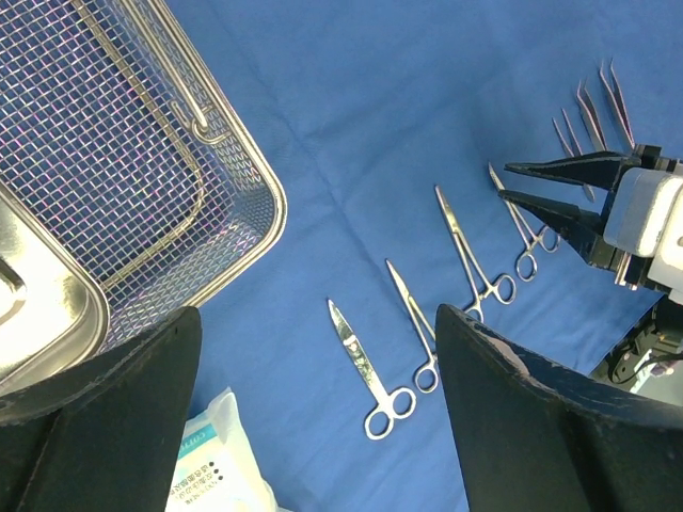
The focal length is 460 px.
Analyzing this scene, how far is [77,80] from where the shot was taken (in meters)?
0.24

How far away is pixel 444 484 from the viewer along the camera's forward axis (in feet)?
1.41

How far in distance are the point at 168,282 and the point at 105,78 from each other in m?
0.12

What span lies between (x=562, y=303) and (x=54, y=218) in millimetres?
449

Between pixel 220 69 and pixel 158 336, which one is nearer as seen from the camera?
pixel 158 336

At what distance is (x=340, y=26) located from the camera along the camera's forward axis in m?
0.31

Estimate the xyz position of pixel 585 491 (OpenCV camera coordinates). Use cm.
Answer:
(3.4, 3.3, 6.6)

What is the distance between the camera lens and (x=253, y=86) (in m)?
0.28

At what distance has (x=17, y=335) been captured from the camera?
9.46 inches

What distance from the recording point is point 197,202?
10.90 inches

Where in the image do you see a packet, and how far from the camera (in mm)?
(208, 464), 269 mm

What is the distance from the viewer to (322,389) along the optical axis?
34.7cm

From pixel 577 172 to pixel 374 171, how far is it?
0.14 metres

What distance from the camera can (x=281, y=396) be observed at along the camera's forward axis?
1.083 ft

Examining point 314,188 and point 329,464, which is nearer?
point 314,188

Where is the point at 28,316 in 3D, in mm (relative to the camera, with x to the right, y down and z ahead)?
(-170, 33, 241)

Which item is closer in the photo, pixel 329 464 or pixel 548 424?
pixel 548 424

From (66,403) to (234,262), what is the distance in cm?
16.2
